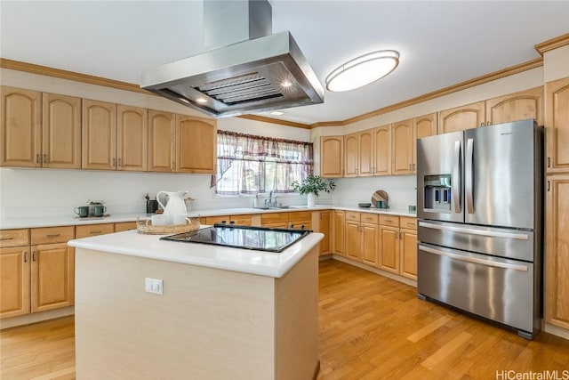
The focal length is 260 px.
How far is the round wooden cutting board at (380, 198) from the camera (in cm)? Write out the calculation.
Edge pixels: (379, 189), (379, 208)
Actual size ≈ 31.1 cm
Size in the image = 208 − 189 = 19 px
Depth = focal length × actual size / size in the image = 260 × 31.1 / 19 = 425.6 cm
